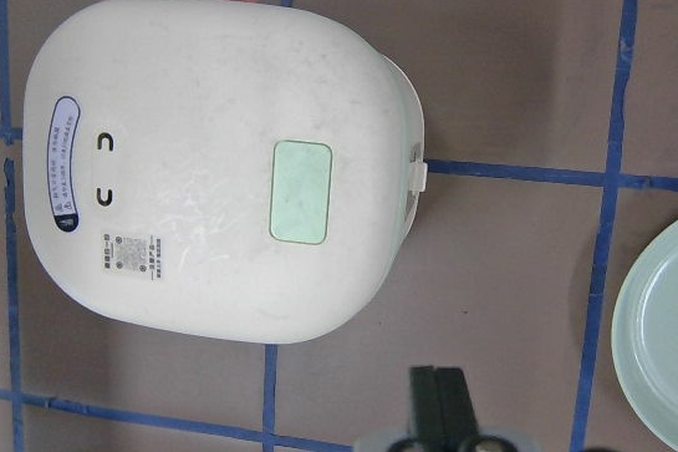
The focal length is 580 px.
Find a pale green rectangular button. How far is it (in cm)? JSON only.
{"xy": [302, 163], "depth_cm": 25.0}
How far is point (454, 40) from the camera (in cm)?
41.5
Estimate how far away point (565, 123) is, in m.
0.411
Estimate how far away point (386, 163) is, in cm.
25.7
